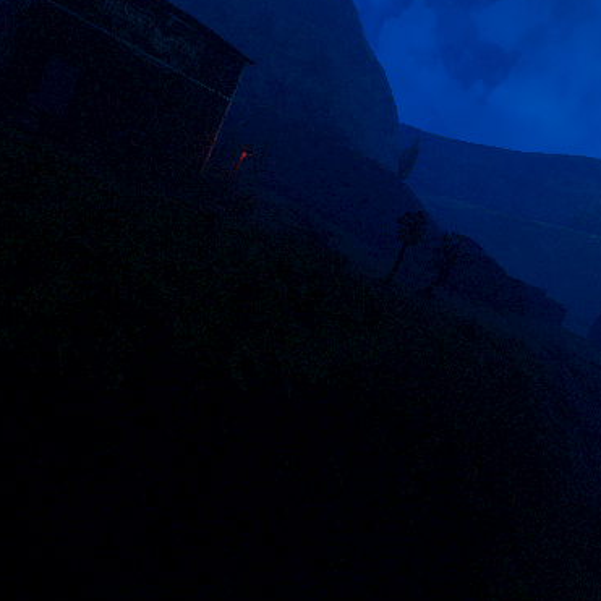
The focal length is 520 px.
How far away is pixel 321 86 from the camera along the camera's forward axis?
52.3 metres

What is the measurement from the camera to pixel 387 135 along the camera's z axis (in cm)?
6568

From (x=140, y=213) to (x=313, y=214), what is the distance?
21.4 metres

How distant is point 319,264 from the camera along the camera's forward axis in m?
18.9

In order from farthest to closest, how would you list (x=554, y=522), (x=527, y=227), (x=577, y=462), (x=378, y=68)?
(x=527, y=227) > (x=378, y=68) > (x=577, y=462) > (x=554, y=522)

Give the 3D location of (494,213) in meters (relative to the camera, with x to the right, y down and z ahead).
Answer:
(28.09, -13.34, 78.29)

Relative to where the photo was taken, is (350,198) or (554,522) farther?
(350,198)

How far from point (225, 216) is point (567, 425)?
14.9m

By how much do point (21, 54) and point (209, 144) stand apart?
30.7 ft

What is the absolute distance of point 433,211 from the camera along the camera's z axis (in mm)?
78811

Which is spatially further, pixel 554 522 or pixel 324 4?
pixel 324 4

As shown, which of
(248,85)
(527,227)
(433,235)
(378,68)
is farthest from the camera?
(527,227)

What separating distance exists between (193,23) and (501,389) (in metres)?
19.8

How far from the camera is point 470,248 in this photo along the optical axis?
132ft

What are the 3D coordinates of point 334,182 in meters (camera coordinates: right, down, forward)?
(2.56, -9.59, 40.87)

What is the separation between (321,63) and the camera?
53.8 meters

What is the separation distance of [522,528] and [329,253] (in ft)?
37.0

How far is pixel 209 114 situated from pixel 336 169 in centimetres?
1844

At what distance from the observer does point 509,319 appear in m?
32.2

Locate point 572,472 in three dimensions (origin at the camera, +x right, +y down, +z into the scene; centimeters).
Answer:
(892, 554, 1898)

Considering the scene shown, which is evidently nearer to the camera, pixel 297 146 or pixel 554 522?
pixel 554 522

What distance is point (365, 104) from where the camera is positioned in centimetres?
6085

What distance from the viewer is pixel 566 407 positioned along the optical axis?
22052mm
